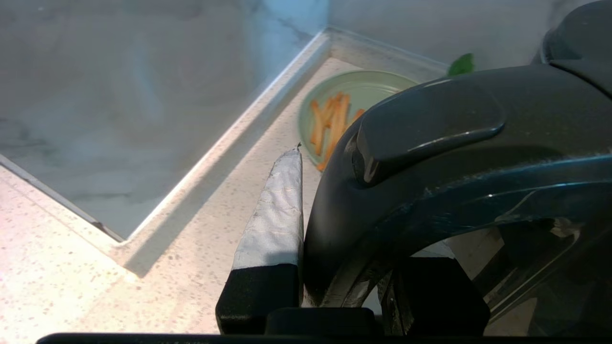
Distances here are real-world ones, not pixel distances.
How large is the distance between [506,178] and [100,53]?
0.800 feet

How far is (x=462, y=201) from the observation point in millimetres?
68

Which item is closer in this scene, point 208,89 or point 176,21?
point 176,21

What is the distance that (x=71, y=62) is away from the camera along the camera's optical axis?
0.628 ft

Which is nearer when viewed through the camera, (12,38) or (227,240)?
(12,38)

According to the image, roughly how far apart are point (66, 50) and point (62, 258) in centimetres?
25.1

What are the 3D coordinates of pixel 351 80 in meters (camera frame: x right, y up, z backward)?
(0.064, 0.144, -0.455)

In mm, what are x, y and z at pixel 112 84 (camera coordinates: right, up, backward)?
(-142, 69, -222)

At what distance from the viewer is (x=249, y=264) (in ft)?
0.277

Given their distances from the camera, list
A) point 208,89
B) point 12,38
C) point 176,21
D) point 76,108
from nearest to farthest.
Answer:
point 12,38 → point 76,108 → point 176,21 → point 208,89

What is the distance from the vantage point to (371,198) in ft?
0.256

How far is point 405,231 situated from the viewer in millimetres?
74

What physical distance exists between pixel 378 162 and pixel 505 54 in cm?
35.6

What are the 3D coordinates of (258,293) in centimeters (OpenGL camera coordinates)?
(-1.2, -2.8, -7.7)

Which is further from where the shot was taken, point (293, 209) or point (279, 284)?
point (293, 209)

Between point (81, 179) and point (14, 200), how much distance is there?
23.5 cm

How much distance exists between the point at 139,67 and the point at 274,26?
198 mm

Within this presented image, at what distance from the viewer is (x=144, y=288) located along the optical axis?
318mm

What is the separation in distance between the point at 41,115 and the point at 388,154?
0.716ft

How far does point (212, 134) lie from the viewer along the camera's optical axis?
0.351 meters

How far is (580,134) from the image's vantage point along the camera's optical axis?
0.064 m

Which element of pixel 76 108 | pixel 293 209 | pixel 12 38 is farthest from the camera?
pixel 76 108

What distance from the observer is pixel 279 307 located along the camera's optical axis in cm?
7.3
